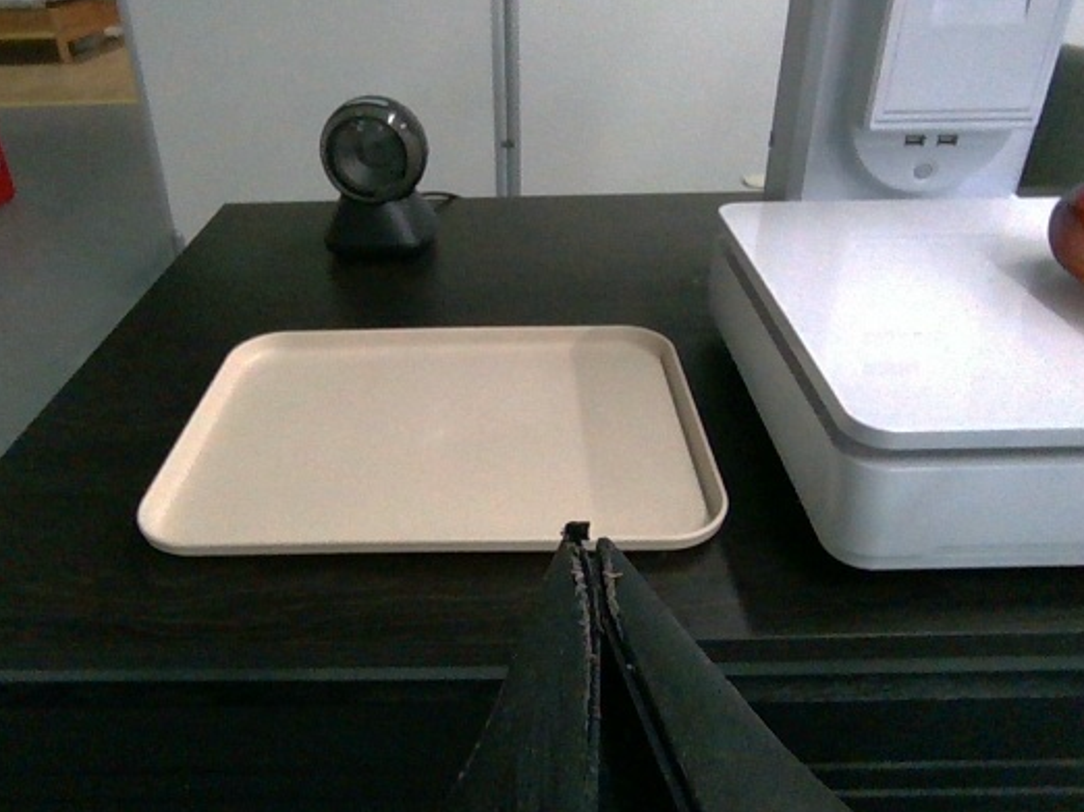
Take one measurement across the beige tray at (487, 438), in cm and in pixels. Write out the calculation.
True size: about 29.8 cm
Opposite edges: (178, 443), (703, 436)
Apparent size = sqrt((703 - 178)^2 + (443 - 436)^2) = 525 px
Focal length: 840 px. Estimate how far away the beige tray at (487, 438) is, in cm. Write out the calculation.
Depth = focal length * true size / apparent size = 840 * 29.8 / 525 = 47.7 cm
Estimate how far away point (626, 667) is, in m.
0.078
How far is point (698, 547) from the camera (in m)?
0.405
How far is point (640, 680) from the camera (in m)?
0.075
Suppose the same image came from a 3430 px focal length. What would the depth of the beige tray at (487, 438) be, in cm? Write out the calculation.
Depth = focal length * true size / apparent size = 3430 * 29.8 / 525 = 194.7 cm
